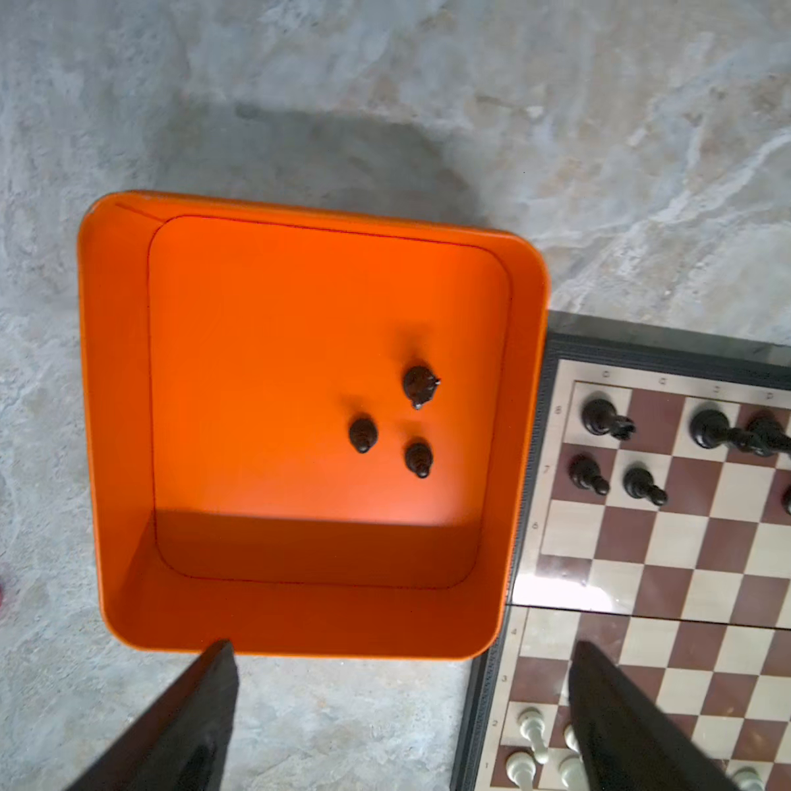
- If the robot kept only the left half of the image, would the black pawn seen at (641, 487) still be visible?
- No.
- To centre the black pawn in the photo, should the camera be panned right or left?
- Right.
